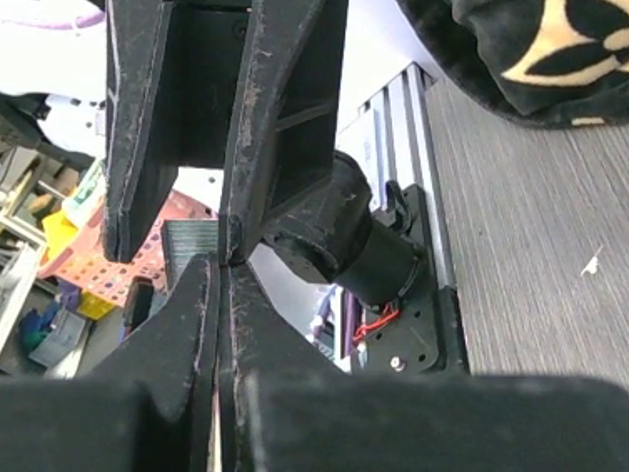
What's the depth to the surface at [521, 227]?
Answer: 50.2 centimeters.
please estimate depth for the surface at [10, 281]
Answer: 379.4 centimeters.
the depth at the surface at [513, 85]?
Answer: 52.1 centimeters.
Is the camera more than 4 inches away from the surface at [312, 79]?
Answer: Yes.
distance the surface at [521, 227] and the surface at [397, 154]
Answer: 21.4 centimeters.
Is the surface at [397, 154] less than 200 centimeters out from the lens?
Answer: Yes.
